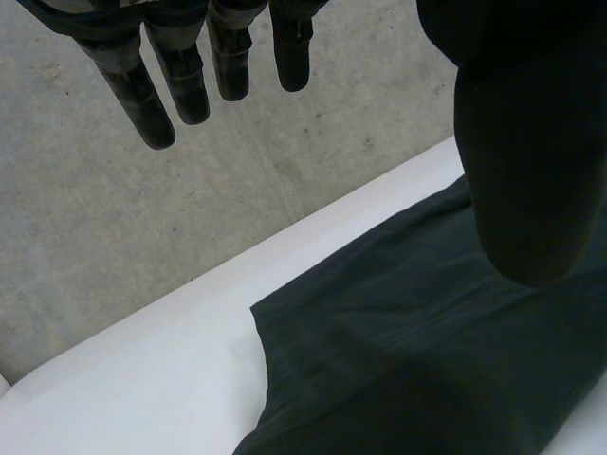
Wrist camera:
The distance between the lens and the point at (x=392, y=172) is 30.4 inches.
In the comparison between the point at (x=298, y=233) and the point at (x=184, y=327), the closer to the camera is the point at (x=184, y=327).
From where the picture was taken, the point at (x=6, y=354) is about 24.4 inches away.
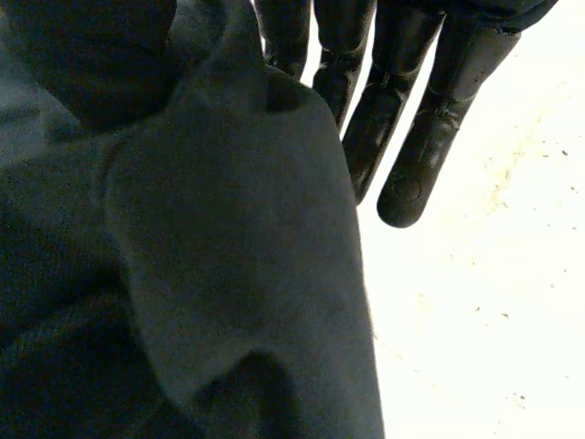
The distance between the lens and the point at (x=384, y=303) is 26.5 inches.
From where the picture was taken, the point at (x=488, y=367) is about 22.1 inches away.
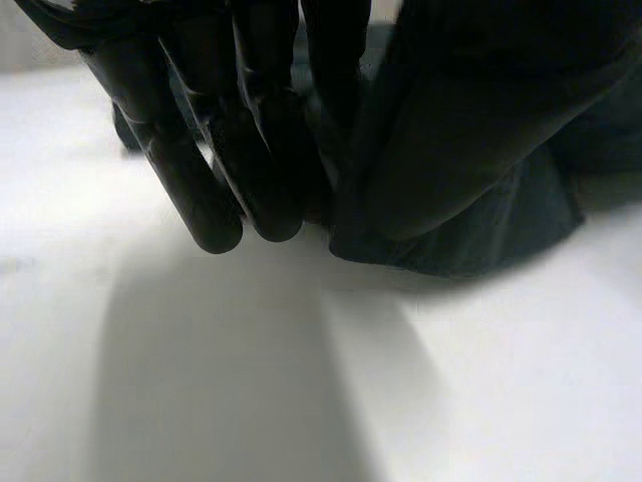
The distance between the lens and the point at (x=64, y=58) is 24.1 inches.
From where the picture was taken, the point at (x=65, y=82) is about 20.3 inches away.
